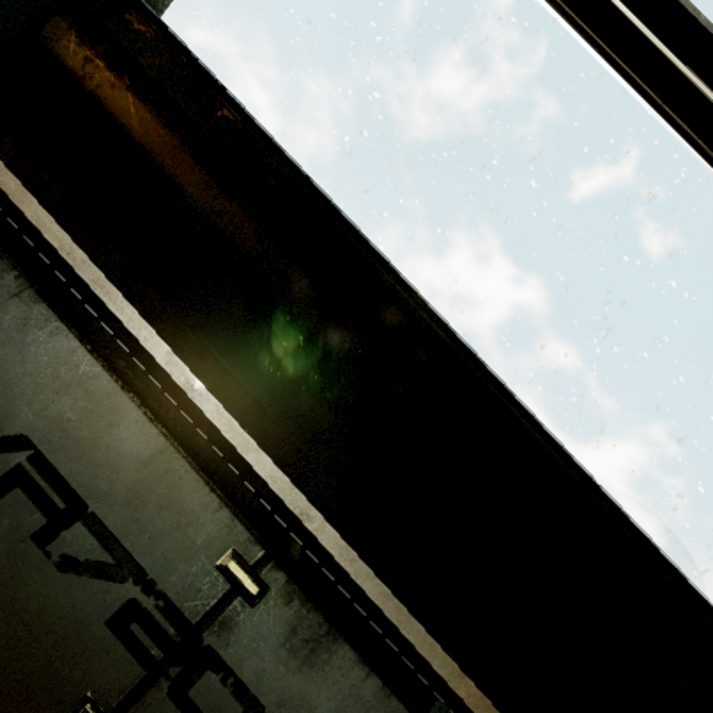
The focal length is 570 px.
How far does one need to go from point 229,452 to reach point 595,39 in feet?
3.91

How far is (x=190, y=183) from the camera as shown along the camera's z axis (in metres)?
1.29

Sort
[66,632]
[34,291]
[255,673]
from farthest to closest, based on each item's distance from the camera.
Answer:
[34,291] > [255,673] > [66,632]

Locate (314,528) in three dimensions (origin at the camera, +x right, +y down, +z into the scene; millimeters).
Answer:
(-101, 406, 1388)

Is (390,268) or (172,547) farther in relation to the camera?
(172,547)

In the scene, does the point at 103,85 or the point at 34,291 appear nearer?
the point at 103,85

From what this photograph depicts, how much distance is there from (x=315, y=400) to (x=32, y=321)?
2.32 ft

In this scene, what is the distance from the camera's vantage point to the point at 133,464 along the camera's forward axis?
1.34 m

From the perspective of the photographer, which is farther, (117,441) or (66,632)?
(117,441)

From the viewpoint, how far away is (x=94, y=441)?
1.33 meters

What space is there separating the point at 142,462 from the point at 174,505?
124 mm

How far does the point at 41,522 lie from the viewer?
1249mm

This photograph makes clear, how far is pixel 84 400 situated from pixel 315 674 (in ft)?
2.70

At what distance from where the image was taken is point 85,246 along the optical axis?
1394mm

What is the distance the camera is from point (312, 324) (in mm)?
1290

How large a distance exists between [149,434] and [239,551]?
0.35m

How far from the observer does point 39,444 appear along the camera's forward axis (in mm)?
1294

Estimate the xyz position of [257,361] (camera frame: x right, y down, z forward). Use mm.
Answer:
(-232, 7, 1341)

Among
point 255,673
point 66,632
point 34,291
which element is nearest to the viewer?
point 66,632

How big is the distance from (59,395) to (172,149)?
63cm

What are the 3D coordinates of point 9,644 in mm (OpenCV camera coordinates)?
(-683, 563, 1168)

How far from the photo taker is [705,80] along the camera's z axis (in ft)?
3.27

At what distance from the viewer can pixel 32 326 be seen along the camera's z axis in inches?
53.9
